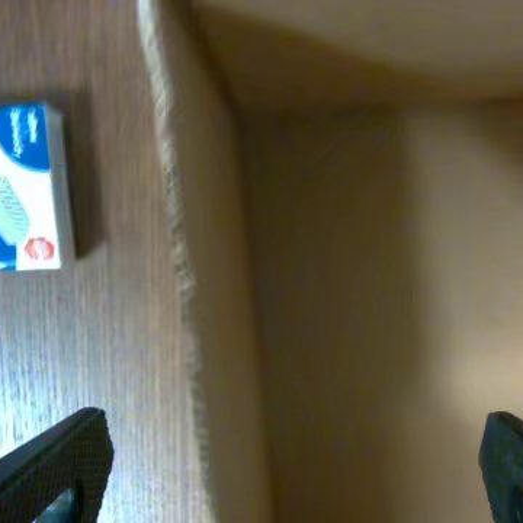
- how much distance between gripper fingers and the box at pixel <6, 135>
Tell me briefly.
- 5.0 inches.
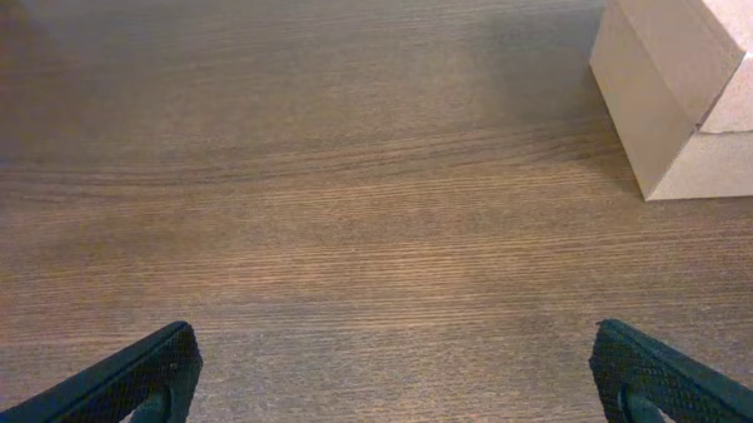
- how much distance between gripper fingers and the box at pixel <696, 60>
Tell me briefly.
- 7.4 inches.
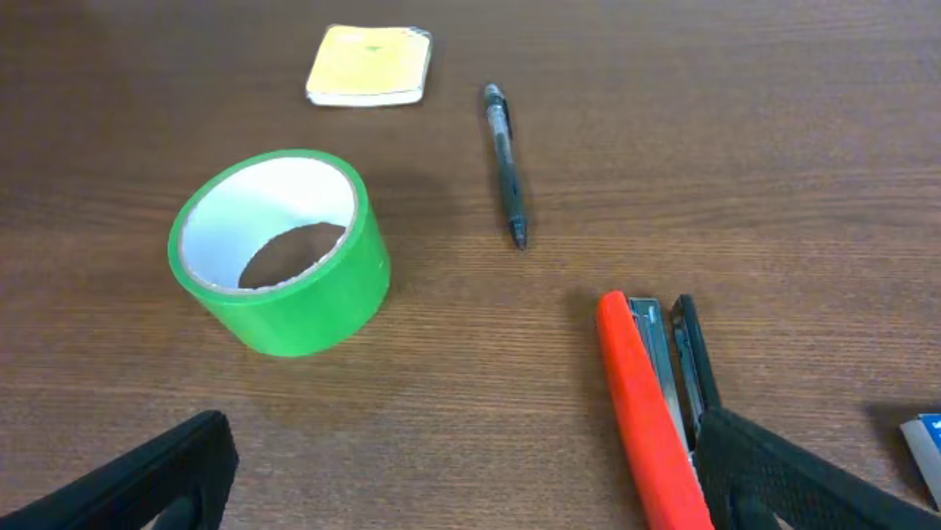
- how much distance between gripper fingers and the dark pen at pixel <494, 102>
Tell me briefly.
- 10.4 inches.
